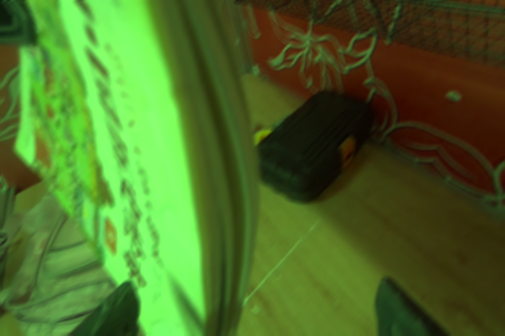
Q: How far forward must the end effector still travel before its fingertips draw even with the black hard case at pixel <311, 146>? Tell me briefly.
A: Around 37.1 cm forward.
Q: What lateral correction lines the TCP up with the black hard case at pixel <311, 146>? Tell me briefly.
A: 10.2 cm right, approximately.
